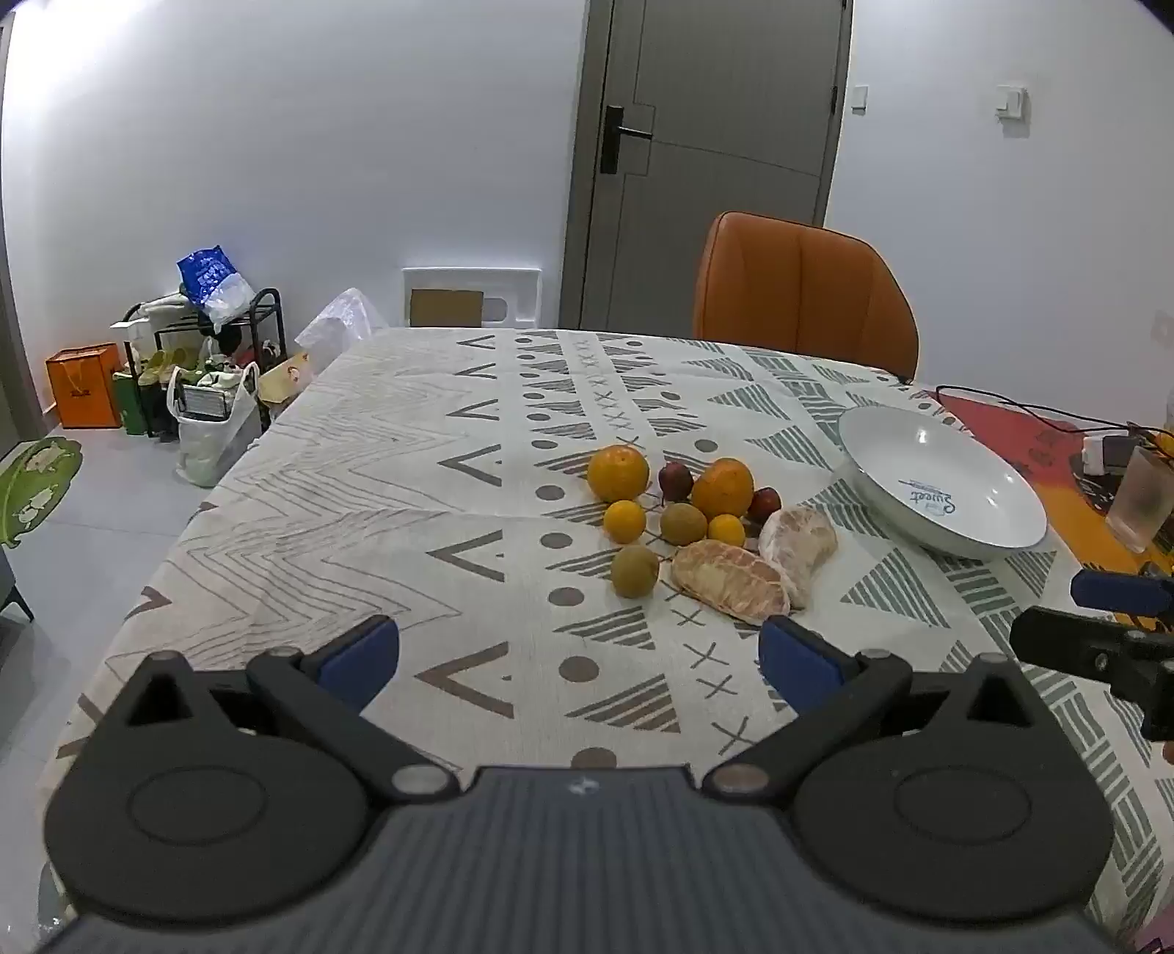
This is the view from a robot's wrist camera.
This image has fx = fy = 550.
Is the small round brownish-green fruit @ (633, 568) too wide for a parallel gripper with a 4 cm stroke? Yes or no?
no
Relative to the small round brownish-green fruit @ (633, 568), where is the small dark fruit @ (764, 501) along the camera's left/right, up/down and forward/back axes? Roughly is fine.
right: 9 cm; up: 3 cm; forward: 6 cm
